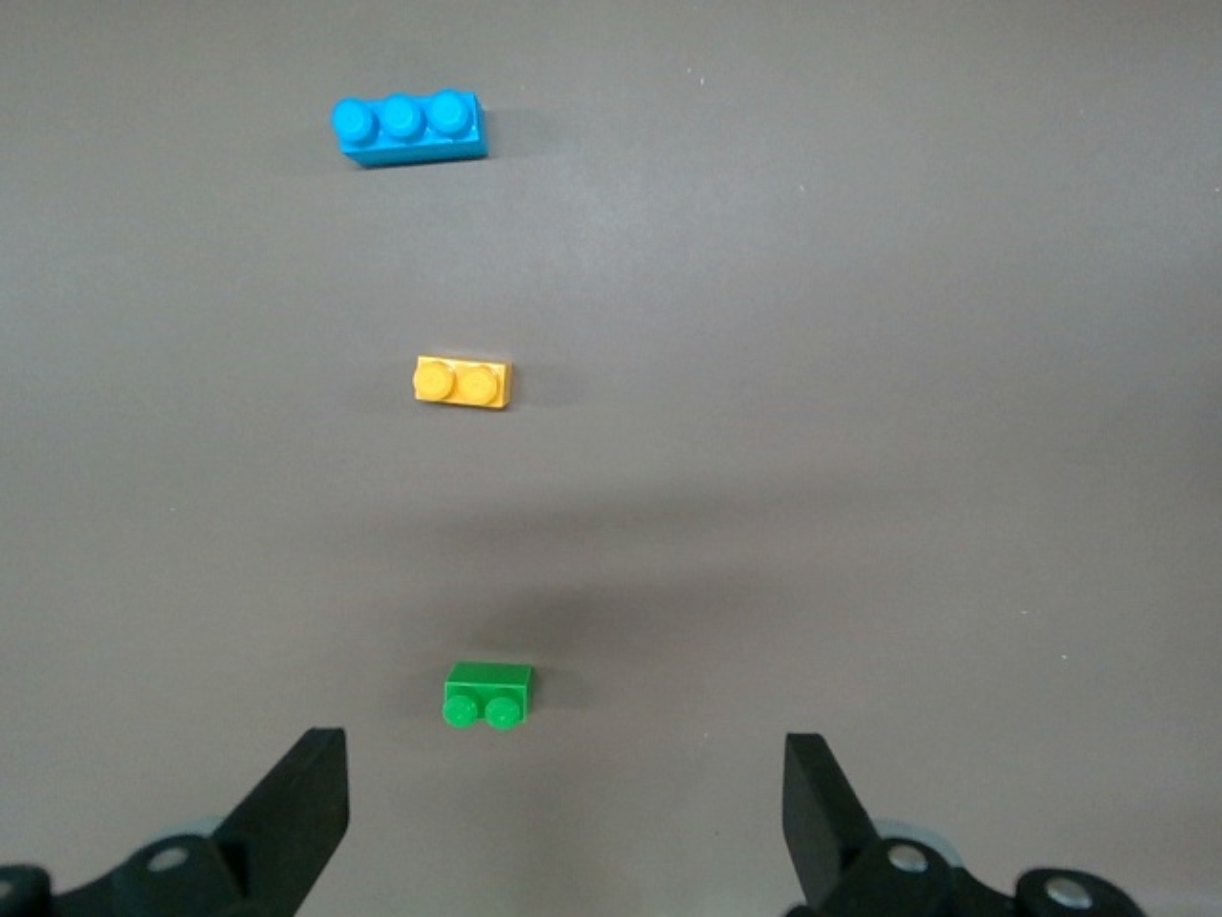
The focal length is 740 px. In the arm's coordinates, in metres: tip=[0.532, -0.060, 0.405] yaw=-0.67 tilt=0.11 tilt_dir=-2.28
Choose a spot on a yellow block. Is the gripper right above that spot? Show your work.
Yellow block: pixel (443, 381)
Spot straight below the gripper: (605, 441)
Offset right in the picture ≈ -0.112 m
Offset up in the picture ≈ 0.051 m
Picture right, in the arm's axes = (cos(yaw), sin(yaw)) = (cos(-0.67), sin(-0.67)) = (0.784, -0.621)
Picture up, in the arm's axes = (-sin(yaw), cos(yaw)) = (0.621, 0.784)
Move = offset right * picture right + offset up * picture up = -0.112 * (0.784, -0.621) + 0.051 * (0.621, 0.784) = (-0.056, 0.110) m
Target = tip + move = (0.532, -0.060) + (-0.056, 0.110) = (0.476, 0.050) m
Distance to move = sqrt((-0.056)^2 + 0.110^2) = 0.123 m
Lined up (within 0.02 m)? 0.123 >= 0.02, so no
